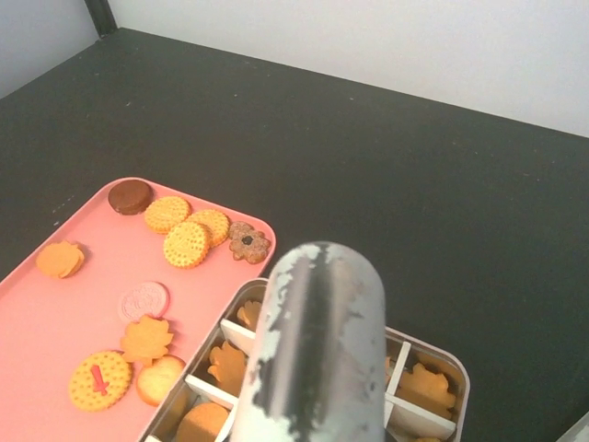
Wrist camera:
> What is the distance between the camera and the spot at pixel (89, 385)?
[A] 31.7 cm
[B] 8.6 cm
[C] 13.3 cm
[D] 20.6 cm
A
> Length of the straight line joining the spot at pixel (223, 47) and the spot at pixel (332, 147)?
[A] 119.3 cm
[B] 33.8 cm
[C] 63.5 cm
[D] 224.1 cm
B
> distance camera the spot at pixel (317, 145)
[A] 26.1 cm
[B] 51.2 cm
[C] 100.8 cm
B
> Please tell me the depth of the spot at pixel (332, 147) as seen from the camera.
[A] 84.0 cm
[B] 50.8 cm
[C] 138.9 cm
B
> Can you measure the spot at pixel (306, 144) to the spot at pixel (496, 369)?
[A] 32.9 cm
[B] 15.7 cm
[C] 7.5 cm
A
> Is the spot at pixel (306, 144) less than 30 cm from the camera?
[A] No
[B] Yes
A
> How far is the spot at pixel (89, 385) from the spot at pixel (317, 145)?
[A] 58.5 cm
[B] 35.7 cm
B
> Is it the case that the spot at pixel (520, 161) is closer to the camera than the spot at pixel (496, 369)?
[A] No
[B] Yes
A
